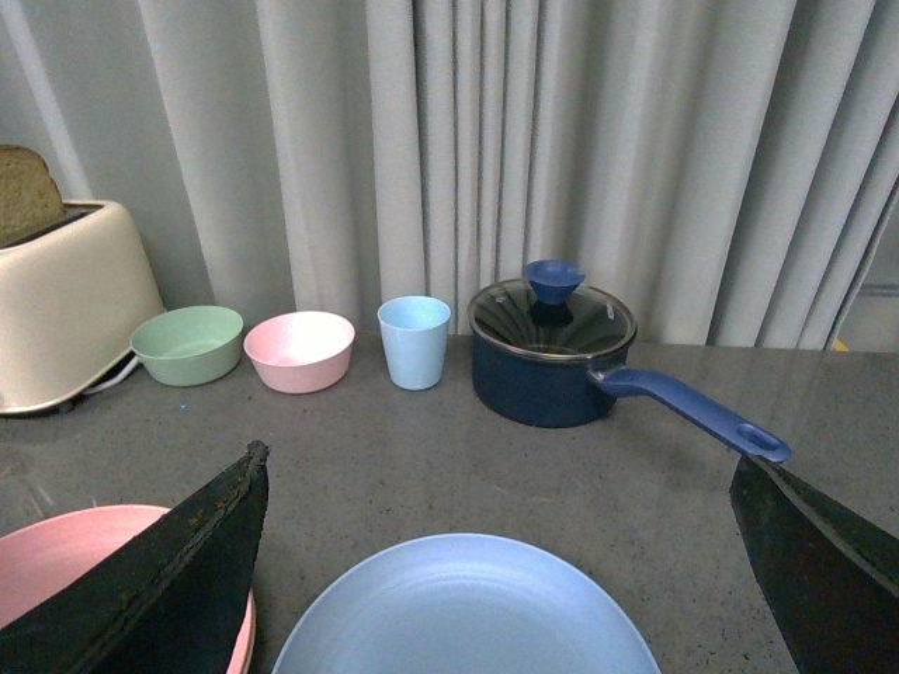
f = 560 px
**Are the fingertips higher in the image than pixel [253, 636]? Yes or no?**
Yes.

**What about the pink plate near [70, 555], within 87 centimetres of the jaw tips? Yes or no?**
Yes

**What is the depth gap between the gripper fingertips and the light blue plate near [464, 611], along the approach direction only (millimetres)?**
I'd say 155 millimetres.

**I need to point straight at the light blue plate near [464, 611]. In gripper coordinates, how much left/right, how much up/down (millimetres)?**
Shift 1 millimetre to the right and 269 millimetres down.

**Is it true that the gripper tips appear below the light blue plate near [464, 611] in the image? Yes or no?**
No.

